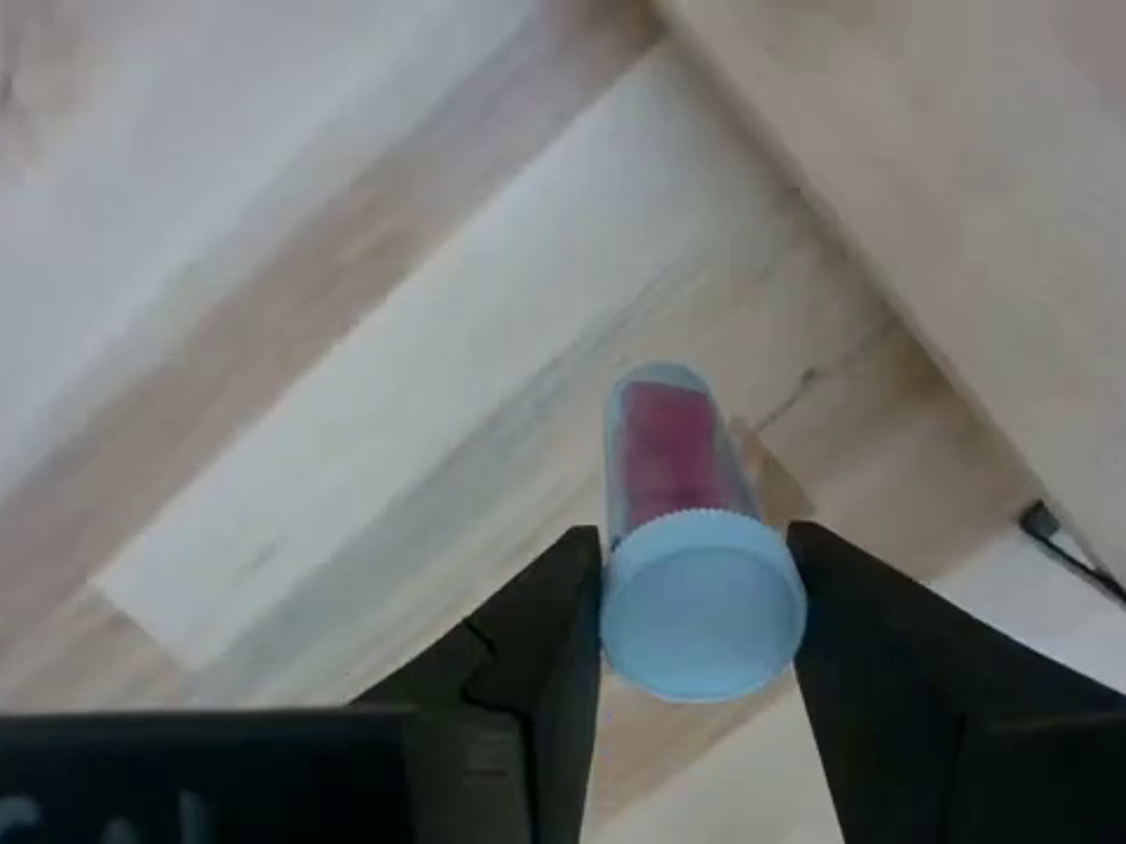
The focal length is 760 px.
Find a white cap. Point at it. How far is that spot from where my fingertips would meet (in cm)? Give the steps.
Where the fingertips would meet: pixel (690, 562), depth ≈ 11.0 cm
White cap: pixel (702, 596), depth ≈ 8.7 cm
Forward = object depth - fingertip depth = 8.7 - 11.0 = -2.3 cm
Right of the fingertips ≈ -0.1 cm
Down from the fingertips ≈ 0.0 cm
Total distance = sqrt(forward^2 + right^2 + down^2) = sqrt((-2.3)^2 + (-0.1)^2 + 0.0^2) = 2.3 cm
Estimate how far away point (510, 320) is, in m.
0.213
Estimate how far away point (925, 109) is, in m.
0.159
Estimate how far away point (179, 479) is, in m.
0.224
